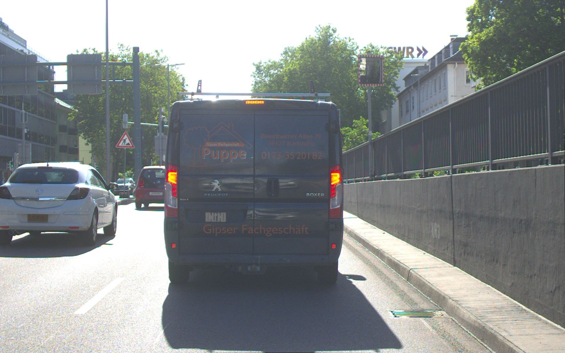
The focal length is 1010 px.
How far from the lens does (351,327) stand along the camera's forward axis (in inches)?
357

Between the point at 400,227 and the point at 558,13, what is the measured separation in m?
22.6

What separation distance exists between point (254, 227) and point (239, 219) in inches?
7.1

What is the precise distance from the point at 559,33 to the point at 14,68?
26.7 meters

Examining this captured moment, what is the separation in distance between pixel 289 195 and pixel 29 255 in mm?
6125

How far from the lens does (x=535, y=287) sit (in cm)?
896

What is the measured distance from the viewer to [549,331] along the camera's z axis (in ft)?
26.5

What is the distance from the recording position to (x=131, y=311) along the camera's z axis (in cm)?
1000

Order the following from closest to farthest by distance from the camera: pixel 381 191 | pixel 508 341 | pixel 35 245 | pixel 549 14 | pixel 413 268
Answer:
pixel 508 341 → pixel 413 268 → pixel 35 245 → pixel 381 191 → pixel 549 14

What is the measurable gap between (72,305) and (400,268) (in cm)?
506

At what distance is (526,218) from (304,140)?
9.17ft

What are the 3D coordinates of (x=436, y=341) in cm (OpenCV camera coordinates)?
(132, 142, 853)

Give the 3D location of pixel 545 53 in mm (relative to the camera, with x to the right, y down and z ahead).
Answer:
(9866, -4431, 37534)

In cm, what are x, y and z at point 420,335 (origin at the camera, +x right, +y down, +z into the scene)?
(121, 140, 875)

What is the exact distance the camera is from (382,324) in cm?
932

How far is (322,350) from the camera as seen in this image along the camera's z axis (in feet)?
26.6

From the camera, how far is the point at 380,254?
52.9 ft

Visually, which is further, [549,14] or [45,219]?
[549,14]

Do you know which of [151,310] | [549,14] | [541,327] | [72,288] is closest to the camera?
[541,327]

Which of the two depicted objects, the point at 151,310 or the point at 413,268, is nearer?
the point at 151,310

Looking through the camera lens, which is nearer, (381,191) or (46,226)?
(46,226)

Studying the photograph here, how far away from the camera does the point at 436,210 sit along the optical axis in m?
14.1

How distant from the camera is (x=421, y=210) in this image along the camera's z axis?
1565 centimetres
